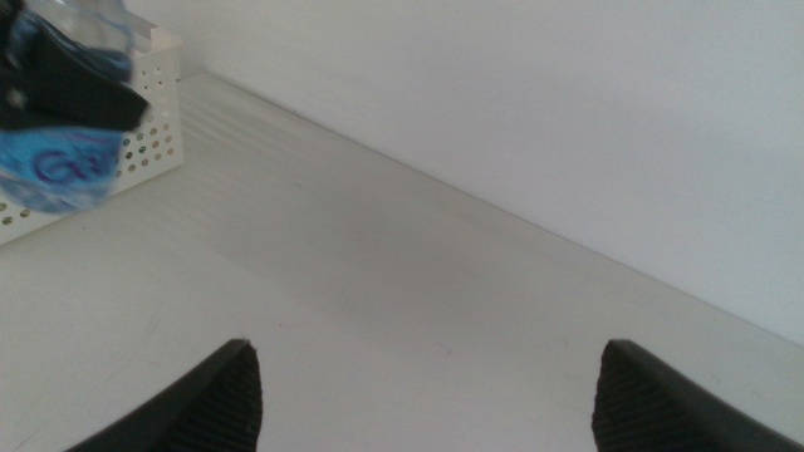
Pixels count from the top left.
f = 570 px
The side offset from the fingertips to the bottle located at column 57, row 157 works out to 18 centimeters left.
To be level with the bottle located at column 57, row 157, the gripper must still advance 18 centimeters.
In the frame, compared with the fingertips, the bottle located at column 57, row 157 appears higher.
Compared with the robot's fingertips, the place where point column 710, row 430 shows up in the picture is lower.
